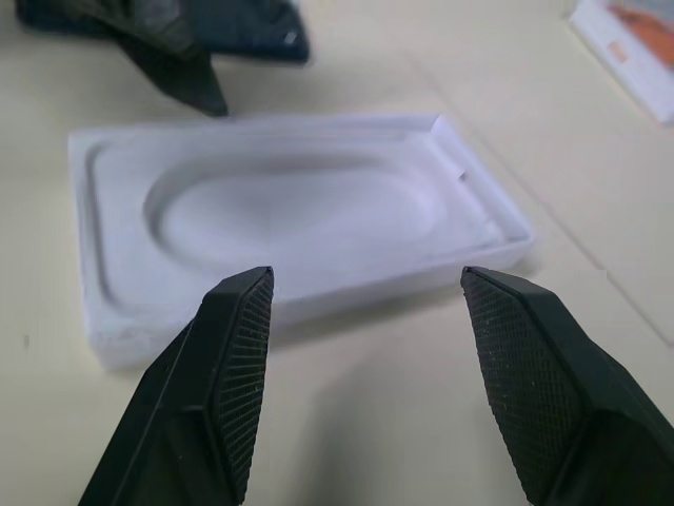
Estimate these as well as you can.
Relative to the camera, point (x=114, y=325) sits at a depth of 5in.
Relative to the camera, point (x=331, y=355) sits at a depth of 5in.
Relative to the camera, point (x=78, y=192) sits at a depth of 6in.
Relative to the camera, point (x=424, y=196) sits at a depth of 8in.
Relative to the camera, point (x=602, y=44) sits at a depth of 16in.
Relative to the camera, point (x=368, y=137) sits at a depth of 9in.
